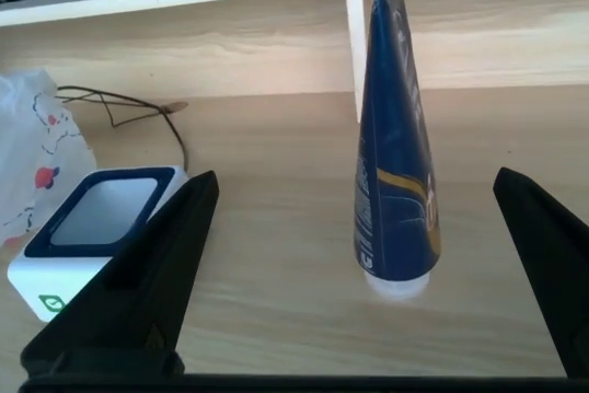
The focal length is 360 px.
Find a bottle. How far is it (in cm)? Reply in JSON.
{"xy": [395, 235], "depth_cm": 19.0}
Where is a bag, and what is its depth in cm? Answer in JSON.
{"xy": [38, 153], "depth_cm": 36.5}
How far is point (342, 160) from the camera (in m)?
0.388
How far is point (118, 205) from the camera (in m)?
0.271
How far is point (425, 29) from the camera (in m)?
0.431
